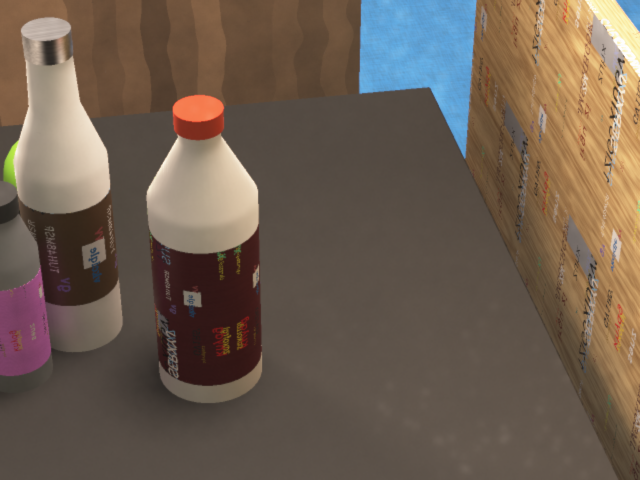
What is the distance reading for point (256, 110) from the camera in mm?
1302

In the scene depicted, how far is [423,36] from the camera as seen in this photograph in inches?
133.24

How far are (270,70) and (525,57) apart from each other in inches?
21.41

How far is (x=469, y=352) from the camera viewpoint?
3.429ft

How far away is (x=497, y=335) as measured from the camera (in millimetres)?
1060

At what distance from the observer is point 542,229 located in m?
1.189

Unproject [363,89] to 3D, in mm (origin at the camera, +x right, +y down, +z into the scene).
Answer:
(91, -314, 3196)

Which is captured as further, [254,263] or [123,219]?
[123,219]

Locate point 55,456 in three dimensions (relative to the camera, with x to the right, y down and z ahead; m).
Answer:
(-0.166, 0.136, 0.962)

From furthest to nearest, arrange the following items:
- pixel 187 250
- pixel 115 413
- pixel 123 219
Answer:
pixel 123 219 > pixel 115 413 > pixel 187 250

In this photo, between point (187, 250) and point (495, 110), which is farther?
point (495, 110)

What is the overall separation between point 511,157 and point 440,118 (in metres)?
0.077

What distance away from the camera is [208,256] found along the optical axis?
933 mm

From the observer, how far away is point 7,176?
113.8 centimetres

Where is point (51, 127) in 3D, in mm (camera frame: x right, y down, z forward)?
(-167, -70, 953)

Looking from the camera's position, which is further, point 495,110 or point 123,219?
point 495,110

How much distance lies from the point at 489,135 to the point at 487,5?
0.112 m

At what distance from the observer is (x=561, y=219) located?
1.139m

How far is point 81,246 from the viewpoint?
3.263ft

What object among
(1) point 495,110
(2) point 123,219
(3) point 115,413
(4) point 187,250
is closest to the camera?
(4) point 187,250

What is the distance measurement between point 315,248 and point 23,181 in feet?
0.835

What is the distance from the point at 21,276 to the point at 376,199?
0.333m

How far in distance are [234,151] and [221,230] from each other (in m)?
0.332
